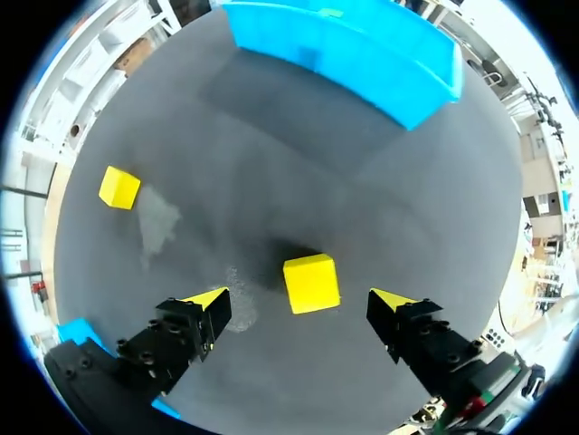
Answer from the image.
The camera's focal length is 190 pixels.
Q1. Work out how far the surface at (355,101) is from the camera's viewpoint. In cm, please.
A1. 14.9 centimeters.

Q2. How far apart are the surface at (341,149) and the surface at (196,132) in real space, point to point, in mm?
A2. 129 millimeters.

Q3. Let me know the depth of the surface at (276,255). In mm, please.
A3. 139 millimeters.

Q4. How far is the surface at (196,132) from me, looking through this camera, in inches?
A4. 5.5 inches.

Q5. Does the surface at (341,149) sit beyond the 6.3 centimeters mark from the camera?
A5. Yes.

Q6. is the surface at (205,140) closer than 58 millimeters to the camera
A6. No.

